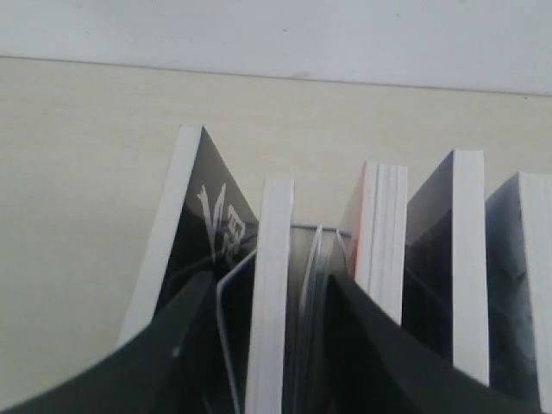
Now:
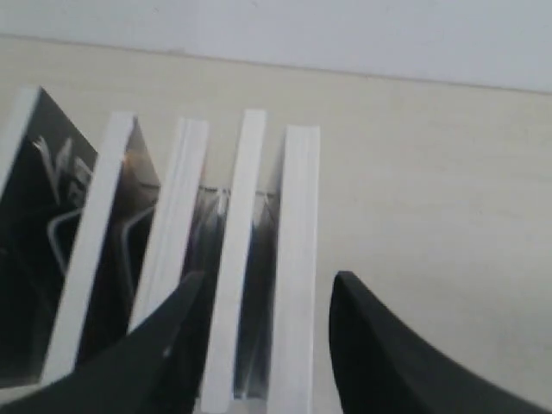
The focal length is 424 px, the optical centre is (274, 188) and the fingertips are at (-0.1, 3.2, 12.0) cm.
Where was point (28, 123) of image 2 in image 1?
[193, 171]
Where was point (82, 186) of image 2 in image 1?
[232, 238]
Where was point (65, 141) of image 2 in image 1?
[221, 188]
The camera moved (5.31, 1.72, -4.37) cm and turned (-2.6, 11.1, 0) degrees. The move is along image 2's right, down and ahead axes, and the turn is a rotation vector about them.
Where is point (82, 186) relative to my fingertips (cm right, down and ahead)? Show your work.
Match in image 1: (232, 238)
Lens distortion: small
With the camera's turn undone = (232, 238) rotated by (2.6, -11.1, 0) degrees = (147, 220)
Shift in x = 147 - 82 = 65 px
Pixels from centre = 147 - 274 = -127 px
Depth = (focal length · move right - pixels from centre · move ahead) / shift = (424 · 5.31 - (-127) · (-4.37)) / 65 = (2251.44 - 554.99) / 65 = 1696.45 / 65 = 26.1 cm
Right of the camera = (x - centre x) · depth / focal length = (82 - 274) · 26.1 / 424 = -11.8 cm
Down from the camera = (y - centre y) · depth / focal length = (186 - 188) · 26.1 / 424 = -0.1 cm
From the fingertips = (right, down, depth) - fingertips = (-11.8, -0.1, 26.1) - (-0.1, 3.2, 12.0) = (-11.7, -3.3, 14.1) cm
Between the fingers? no
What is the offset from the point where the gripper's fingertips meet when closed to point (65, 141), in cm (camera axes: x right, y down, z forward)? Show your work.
Match in image 1: (221, 188)
Lens distortion: small
With the camera's turn undone = (221, 188) rotated by (2.6, -11.1, 0) degrees = (134, 168)
Shift in x = 134 - 65 = 69 px
Pixels from centre = 134 - 274 = -140 px
Depth = (focal length · move right - pixels from centre · move ahead) / shift = (424 · 5.31 - (-140) · (-4.37)) / 69 = (2251.44 - 611.8) / 69 = 1639.64 / 69 = 23.8 cm
Right of the camera = (x - centre x) · depth / focal length = (65 - 274) · 23.8 / 424 = -11.7 cm
Down from the camera = (y - centre y) · depth / focal length = (141 - 188) · 23.8 / 424 = -2.6 cm
From the fingertips = (right, down, depth) - fingertips = (-11.7, -2.6, 23.8) - (-0.1, 3.2, 12.0) = (-11.6, -5.8, 11.8) cm
Between the fingers? no
